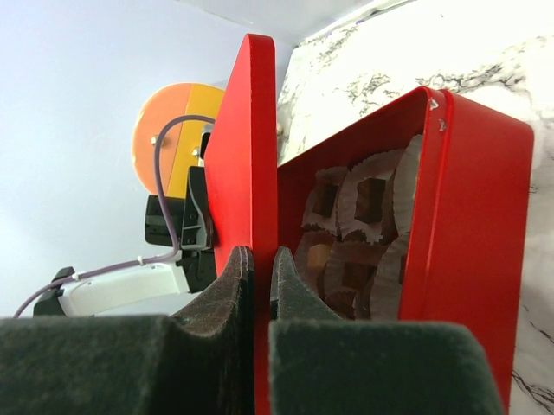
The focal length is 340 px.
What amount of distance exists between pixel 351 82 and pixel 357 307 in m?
0.267

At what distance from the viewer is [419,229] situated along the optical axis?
14.7cm

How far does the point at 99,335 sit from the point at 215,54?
0.764 m

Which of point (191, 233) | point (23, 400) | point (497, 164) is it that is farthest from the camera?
point (191, 233)

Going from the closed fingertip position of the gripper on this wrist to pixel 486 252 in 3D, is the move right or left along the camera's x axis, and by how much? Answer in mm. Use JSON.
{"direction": "right", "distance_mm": 102}

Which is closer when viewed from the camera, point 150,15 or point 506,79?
point 506,79

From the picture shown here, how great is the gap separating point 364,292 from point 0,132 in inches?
31.50

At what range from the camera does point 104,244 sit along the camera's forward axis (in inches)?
31.31

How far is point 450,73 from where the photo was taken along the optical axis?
240 millimetres

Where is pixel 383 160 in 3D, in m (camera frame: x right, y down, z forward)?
(0.081, -0.039, 0.264)

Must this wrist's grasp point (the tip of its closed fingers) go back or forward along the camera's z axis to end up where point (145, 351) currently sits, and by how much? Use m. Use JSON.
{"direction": "back", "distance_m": 0.111}

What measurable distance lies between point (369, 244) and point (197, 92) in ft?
1.456

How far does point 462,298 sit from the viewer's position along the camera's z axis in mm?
150

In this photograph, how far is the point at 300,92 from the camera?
58.2 cm

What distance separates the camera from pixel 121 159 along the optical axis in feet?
2.428

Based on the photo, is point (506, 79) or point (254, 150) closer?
point (254, 150)

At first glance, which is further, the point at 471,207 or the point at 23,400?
the point at 471,207

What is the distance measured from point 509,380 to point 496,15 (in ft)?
0.694

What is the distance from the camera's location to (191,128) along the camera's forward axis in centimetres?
59.1

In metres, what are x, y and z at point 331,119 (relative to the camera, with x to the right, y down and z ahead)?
(0.065, -0.114, 0.429)

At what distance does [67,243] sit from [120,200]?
16.6 centimetres

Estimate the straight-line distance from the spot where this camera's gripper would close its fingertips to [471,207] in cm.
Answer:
9.6

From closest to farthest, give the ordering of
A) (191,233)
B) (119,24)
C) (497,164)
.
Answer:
1. (497,164)
2. (191,233)
3. (119,24)

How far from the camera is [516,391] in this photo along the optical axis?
153 mm

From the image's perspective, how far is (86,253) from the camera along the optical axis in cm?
79.4

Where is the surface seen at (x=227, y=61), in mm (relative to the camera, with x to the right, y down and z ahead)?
(-111, -314, 715)

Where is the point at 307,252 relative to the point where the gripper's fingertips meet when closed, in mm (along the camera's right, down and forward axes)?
(36, 26, 214)
